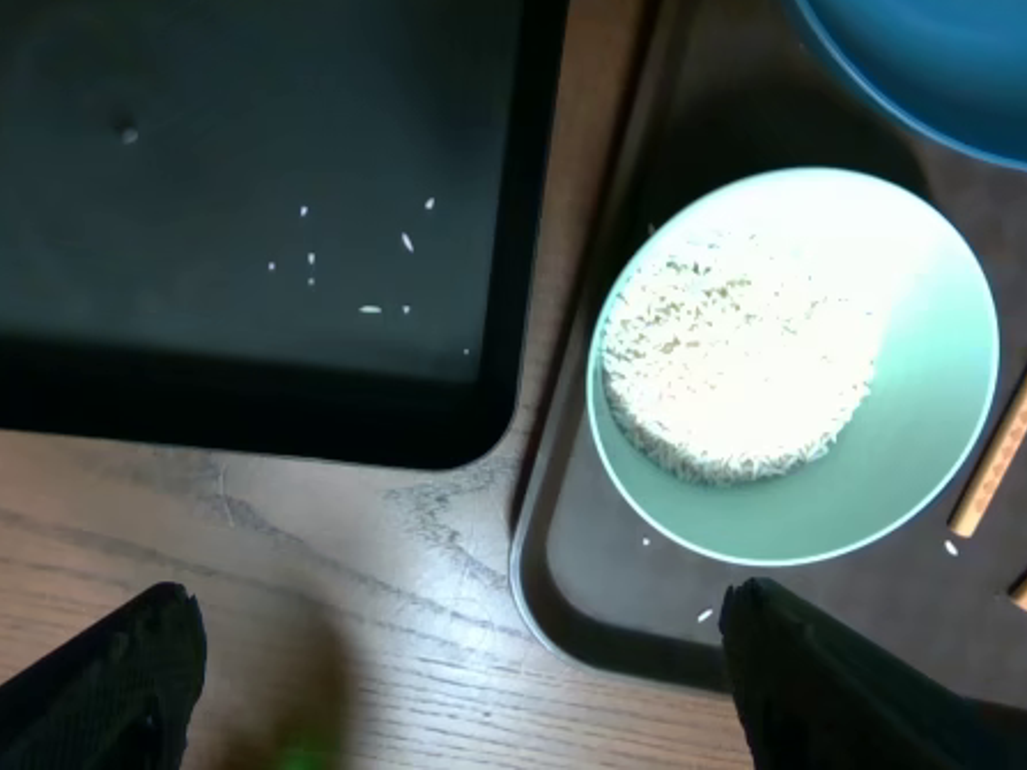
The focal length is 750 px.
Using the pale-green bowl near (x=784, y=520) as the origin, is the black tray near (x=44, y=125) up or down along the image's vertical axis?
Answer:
Up
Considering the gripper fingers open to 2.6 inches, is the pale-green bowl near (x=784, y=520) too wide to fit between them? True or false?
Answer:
True
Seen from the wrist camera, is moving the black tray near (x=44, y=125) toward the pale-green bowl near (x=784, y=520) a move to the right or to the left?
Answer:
Right
